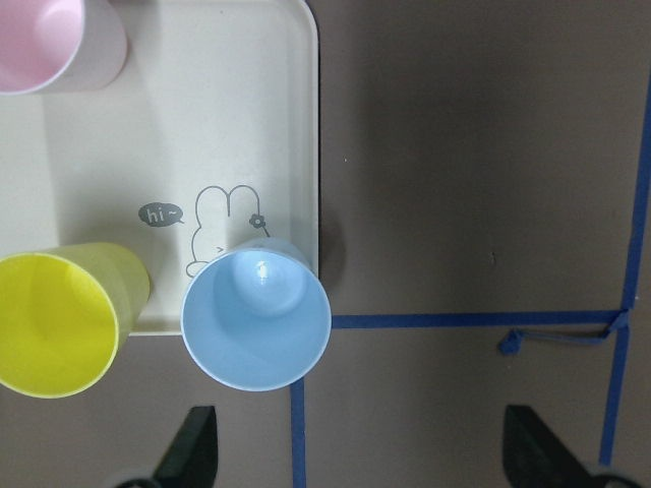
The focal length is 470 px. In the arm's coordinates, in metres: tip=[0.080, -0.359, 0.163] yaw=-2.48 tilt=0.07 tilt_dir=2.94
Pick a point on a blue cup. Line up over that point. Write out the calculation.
Blue cup: at (256, 319)
Where the gripper would land: (335, 287)
Error right in the image ~ -0.054 m
Error up in the image ~ -0.016 m
Image right, in the arm's axes = (cos(yaw), sin(yaw)) = (cos(-2.48), sin(-2.48)) = (-0.789, -0.614)
Image up, in the arm's axes = (-sin(yaw), cos(yaw)) = (0.614, -0.789)
Move = error right * image right + error up * image up = -0.054 * (-0.789, -0.614) + (-0.016) * (0.614, -0.789) = (0.033, 0.046) m
Goal = tip + move = (0.080, -0.359) + (0.033, 0.046) = (0.113, -0.313) m
Distance to move = sqrt(0.033**2 + 0.046**2) = 0.057 m
Already lined up (within 0.02 m)? 0.057 >= 0.02, so no
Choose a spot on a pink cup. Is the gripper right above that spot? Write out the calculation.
Pink cup: at (59, 45)
Where the gripper would land: (335, 287)
Error right in the image ~ -0.163 m
Error up in the image ~ 0.159 m
Image right, in the arm's axes = (cos(yaw), sin(yaw)) = (cos(-2.48), sin(-2.48)) = (-0.789, -0.614)
Image up, in the arm's axes = (-sin(yaw), cos(yaw)) = (0.614, -0.789)
Move = error right * image right + error up * image up = -0.163 * (-0.789, -0.614) + 0.159 * (0.614, -0.789) = (0.226, -0.025) m
Goal = tip + move = (0.080, -0.359) + (0.226, -0.025) = (0.306, -0.384) m
Distance to move = sqrt(0.226**2 + (-0.025)**2) = 0.227 m
Lined up (within 0.02 m)? 0.227 >= 0.02, so no
